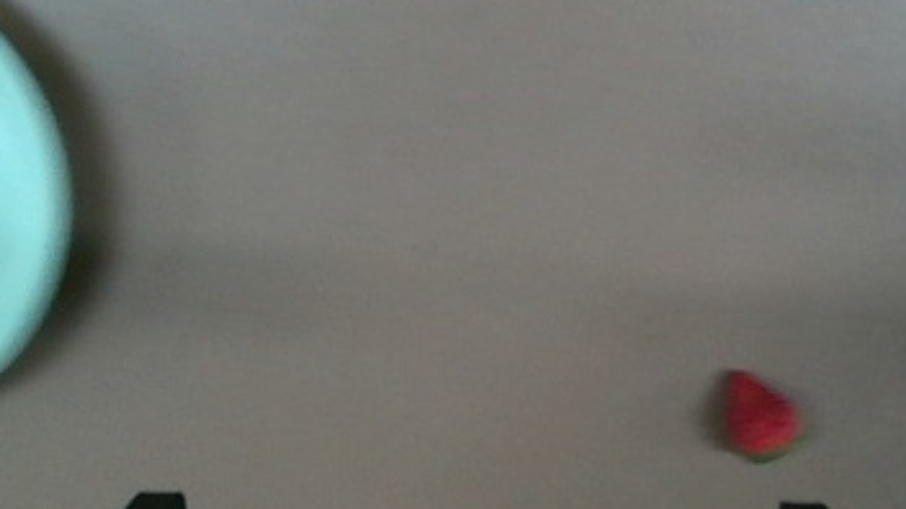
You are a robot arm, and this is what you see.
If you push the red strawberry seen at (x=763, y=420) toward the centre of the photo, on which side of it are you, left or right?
right
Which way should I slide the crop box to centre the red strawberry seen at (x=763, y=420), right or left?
right
